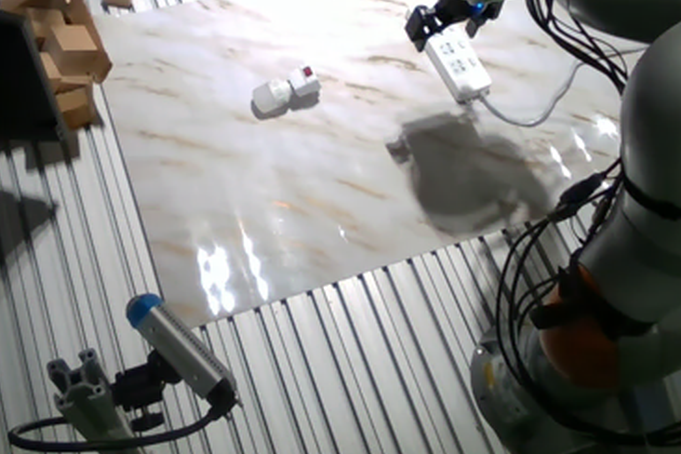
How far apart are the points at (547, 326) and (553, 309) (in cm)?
2.2
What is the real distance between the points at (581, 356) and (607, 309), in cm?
7.0
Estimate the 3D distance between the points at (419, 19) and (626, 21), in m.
0.427
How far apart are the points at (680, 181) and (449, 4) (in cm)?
53.1
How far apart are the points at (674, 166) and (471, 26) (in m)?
0.630
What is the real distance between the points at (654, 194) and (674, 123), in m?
0.108
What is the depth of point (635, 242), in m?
0.871
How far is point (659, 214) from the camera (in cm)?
82.0
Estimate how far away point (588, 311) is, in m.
0.931
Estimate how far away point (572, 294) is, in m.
0.951
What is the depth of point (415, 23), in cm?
125.1
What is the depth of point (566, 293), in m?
0.959
